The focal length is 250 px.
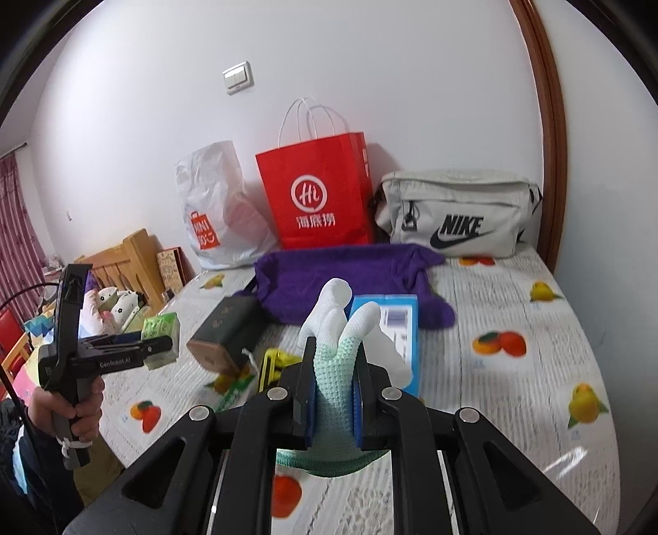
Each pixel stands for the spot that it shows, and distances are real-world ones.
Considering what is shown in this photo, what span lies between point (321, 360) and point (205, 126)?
821 millimetres

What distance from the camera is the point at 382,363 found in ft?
0.41

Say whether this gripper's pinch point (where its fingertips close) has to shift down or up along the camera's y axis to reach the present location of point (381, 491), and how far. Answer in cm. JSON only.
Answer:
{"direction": "down", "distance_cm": 16.6}

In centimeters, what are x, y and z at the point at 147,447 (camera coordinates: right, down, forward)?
(-26.9, 24.0, 22.8)

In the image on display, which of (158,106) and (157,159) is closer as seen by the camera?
(158,106)

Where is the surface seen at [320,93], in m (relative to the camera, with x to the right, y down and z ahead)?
(-0.033, -0.465, 0.506)

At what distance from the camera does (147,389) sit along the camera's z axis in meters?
0.33

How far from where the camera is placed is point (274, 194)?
0.56 metres

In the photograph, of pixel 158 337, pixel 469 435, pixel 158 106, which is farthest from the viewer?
pixel 158 106

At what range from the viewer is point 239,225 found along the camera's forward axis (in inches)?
22.45

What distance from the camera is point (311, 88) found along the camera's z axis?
50.2 cm

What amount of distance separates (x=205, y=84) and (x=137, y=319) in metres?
1.11

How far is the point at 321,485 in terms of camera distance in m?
0.19

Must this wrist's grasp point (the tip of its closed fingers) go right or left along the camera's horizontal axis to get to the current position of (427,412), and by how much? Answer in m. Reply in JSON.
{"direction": "right", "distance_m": 0.027}

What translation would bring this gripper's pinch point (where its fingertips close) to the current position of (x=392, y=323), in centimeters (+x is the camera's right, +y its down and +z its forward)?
(6.9, 1.5, 16.7)

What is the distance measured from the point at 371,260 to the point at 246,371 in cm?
33.4

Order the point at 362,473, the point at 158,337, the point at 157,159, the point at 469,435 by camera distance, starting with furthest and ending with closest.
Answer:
the point at 157,159 > the point at 158,337 > the point at 362,473 > the point at 469,435

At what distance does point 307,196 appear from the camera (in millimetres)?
539

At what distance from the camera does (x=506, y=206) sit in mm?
419

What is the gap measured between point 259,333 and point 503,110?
2.402 feet

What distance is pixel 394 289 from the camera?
444 mm

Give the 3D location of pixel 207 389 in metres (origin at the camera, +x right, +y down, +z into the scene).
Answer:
(-0.190, 0.165, 0.321)

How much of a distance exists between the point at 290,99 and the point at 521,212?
613 millimetres

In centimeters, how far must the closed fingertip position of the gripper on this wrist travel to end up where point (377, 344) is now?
2.2

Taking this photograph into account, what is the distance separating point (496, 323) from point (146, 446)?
0.56m

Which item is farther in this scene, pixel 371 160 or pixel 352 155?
pixel 371 160
